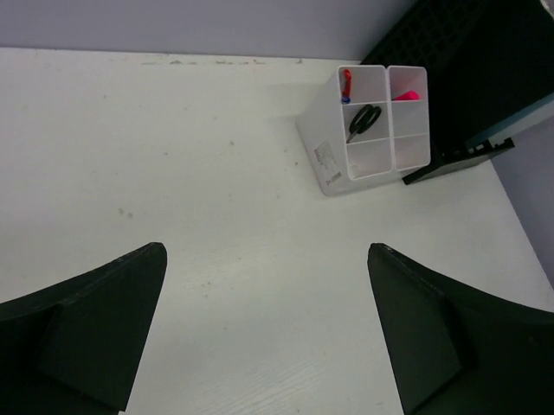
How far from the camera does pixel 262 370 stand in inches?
16.50

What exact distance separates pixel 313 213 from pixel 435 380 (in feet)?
1.458

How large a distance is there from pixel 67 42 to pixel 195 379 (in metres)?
0.452

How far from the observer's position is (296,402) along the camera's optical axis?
0.424 metres

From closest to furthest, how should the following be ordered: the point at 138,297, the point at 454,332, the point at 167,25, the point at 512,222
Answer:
1. the point at 454,332
2. the point at 138,297
3. the point at 167,25
4. the point at 512,222

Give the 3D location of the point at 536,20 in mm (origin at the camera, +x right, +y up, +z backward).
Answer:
(371, 277, -485)

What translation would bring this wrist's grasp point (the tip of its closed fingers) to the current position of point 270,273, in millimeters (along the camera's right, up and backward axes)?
(-6, -69, -316)

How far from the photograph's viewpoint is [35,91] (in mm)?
411

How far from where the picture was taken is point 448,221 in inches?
25.86

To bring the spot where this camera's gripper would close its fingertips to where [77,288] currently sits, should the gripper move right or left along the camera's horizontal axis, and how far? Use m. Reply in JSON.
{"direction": "left", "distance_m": 0.049}

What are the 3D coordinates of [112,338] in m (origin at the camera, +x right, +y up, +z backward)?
(-0.051, -0.039, -0.102)

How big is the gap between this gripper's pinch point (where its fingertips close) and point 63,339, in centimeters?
8.4

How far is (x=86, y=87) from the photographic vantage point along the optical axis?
439 mm

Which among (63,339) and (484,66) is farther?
(484,66)

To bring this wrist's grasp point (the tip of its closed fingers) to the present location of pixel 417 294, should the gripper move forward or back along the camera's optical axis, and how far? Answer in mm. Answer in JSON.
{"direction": "back", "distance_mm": 52}

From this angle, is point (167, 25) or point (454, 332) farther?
point (167, 25)

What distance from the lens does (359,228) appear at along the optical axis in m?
0.558

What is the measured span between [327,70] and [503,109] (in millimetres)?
317

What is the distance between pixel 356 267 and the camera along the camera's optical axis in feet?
1.738

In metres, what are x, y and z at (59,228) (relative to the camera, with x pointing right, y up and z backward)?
(-0.247, -0.019, -0.375)

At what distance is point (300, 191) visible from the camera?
0.533m

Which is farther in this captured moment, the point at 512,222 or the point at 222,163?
the point at 512,222

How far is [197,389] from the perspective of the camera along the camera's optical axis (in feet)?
1.253

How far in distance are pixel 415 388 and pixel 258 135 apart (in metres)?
0.472

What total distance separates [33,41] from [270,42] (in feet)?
1.095

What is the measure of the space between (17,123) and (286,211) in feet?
1.158

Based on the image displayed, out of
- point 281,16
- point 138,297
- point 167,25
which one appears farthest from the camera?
point 281,16
